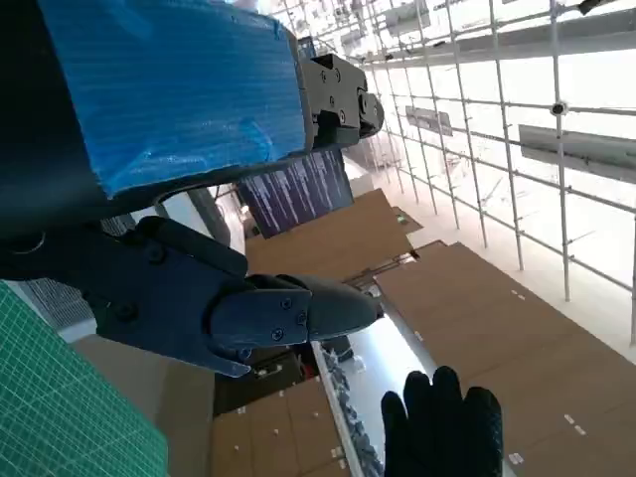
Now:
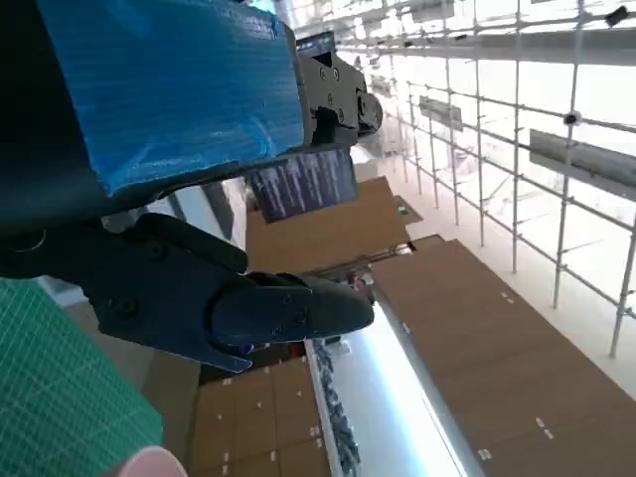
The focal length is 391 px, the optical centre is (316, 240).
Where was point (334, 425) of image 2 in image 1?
[356, 444]
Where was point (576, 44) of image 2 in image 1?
[553, 36]
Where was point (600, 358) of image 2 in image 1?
[622, 346]
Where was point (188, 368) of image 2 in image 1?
[200, 400]
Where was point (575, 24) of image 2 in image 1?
[549, 17]
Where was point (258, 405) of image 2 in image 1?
[275, 431]
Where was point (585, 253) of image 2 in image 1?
[592, 242]
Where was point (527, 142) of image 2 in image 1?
[517, 138]
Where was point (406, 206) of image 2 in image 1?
[405, 215]
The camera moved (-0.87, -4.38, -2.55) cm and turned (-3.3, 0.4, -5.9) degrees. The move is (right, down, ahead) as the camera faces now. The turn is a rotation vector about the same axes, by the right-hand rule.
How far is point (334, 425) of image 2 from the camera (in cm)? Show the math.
Match in image 1: (356, 444)
Lens distortion: small
With the camera's turn undone = (356, 444) rotated by (3.3, -0.4, 5.9) degrees = (333, 419)
Shift in y = 419 - 425 = -6 px, too small to triangulate
Depth by eye ~ 246.5 cm
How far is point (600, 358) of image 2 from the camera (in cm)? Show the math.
Match in image 1: (622, 346)
Lens distortion: small
With the camera's turn undone = (622, 346) rotated by (3.3, -0.4, 5.9) degrees = (602, 352)
Shift in y = 352 - 358 = -6 px, too small to triangulate
Depth by eye ~ 257.4 cm
